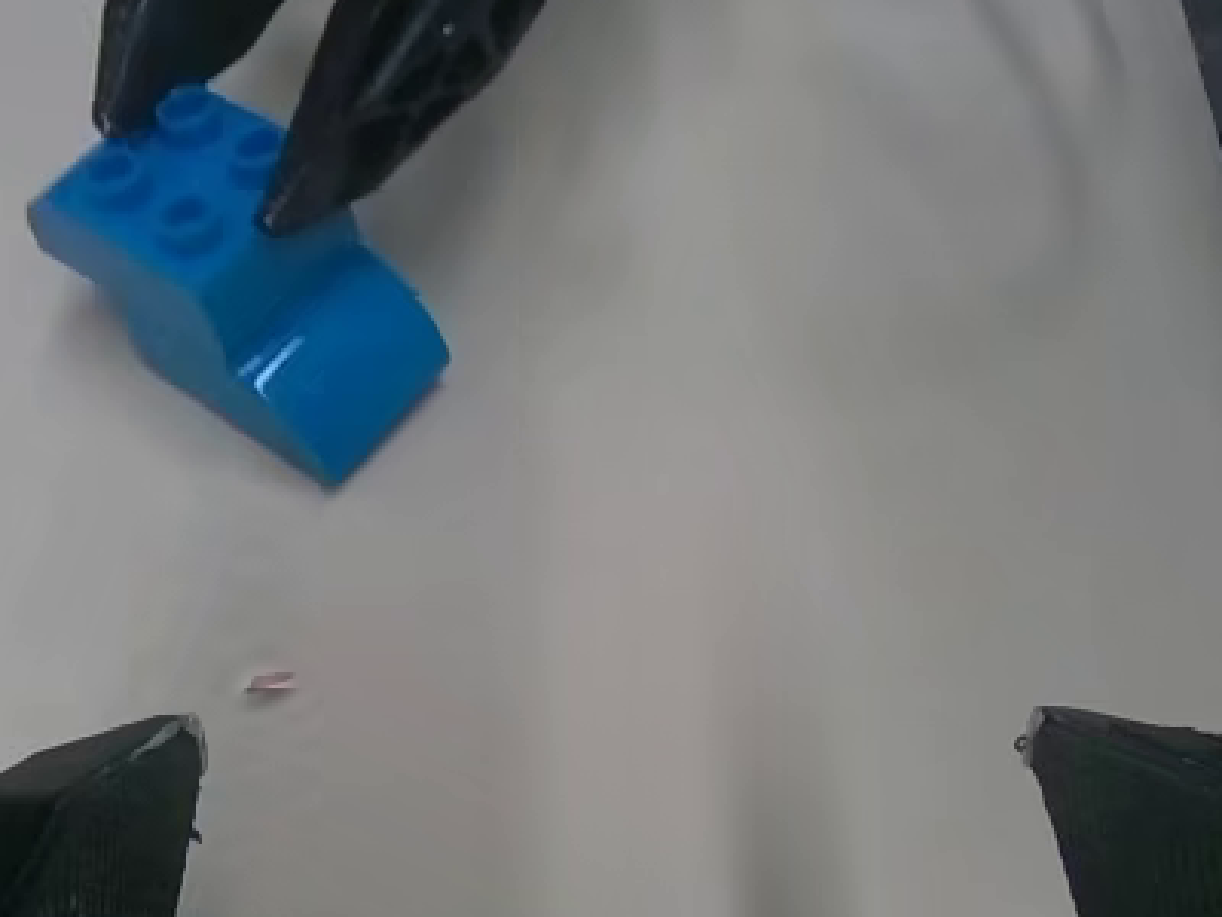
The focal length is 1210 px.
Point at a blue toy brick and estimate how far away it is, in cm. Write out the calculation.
Pixel: (291, 334)
Edge pixels: (117, 142), (385, 435)
Span in pixels = √((385 − 117)² + (435 − 142)²) = 397 px
Physical span ≈ 5.8 cm
Depth = focal length × physical span ÷ span in pixels = 1210 × 5.8 ÷ 397 = 17.7 cm
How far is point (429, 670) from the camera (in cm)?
17.8
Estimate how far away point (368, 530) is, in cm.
19.0
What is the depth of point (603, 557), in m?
0.187
